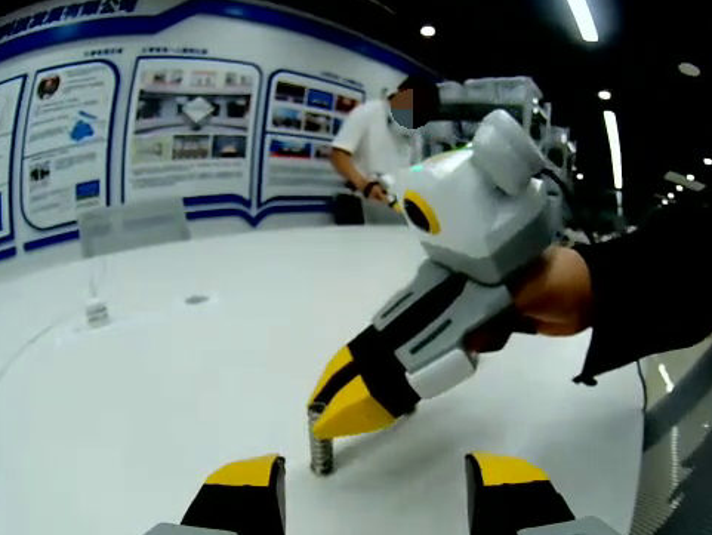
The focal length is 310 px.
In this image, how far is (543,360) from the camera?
1.145 ft

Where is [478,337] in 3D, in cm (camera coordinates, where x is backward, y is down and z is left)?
(-14.3, 3.3, -6.1)

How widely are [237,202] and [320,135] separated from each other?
0.909m

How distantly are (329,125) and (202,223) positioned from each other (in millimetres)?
1341

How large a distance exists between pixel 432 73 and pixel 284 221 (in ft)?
8.329

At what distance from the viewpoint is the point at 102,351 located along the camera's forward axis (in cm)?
28.6

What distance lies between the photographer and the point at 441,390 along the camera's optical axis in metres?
0.144

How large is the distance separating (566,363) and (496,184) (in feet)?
1.116

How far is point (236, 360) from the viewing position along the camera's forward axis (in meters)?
0.312

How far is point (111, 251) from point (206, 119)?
57.62 inches

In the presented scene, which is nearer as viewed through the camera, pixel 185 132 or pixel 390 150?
pixel 390 150

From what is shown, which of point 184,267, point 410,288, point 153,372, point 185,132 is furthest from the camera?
point 185,132

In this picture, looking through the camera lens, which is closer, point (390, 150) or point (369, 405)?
point (369, 405)

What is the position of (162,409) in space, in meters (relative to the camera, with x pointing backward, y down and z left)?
(-0.218, 0.119, 0.175)

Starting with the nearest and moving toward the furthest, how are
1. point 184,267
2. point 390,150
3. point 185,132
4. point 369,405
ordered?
point 369,405
point 184,267
point 390,150
point 185,132

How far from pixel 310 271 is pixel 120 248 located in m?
0.695

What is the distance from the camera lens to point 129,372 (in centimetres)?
25.9

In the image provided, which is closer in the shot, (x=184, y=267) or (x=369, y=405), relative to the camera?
(x=369, y=405)

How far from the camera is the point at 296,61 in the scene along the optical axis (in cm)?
213.1

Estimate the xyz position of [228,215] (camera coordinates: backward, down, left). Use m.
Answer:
(-2.183, -0.405, 0.942)

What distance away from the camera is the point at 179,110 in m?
1.685

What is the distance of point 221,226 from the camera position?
2167 millimetres

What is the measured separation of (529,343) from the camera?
1.311 feet
